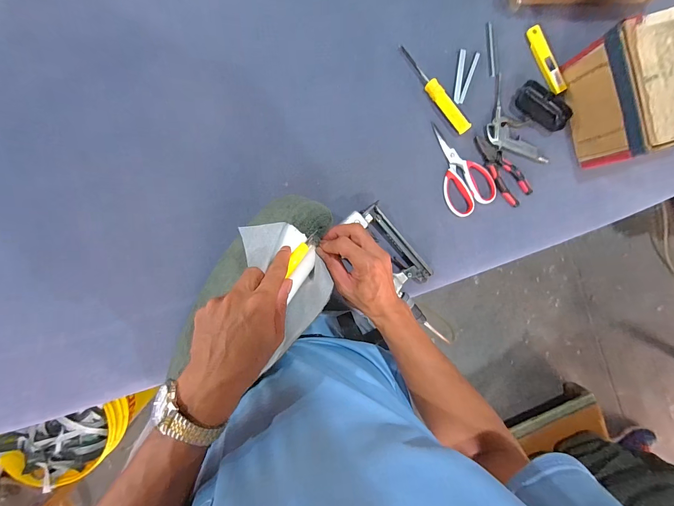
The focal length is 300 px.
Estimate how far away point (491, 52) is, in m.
0.578
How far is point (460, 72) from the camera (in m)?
0.575
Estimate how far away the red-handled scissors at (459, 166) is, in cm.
58.3
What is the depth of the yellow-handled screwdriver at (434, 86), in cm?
56.3
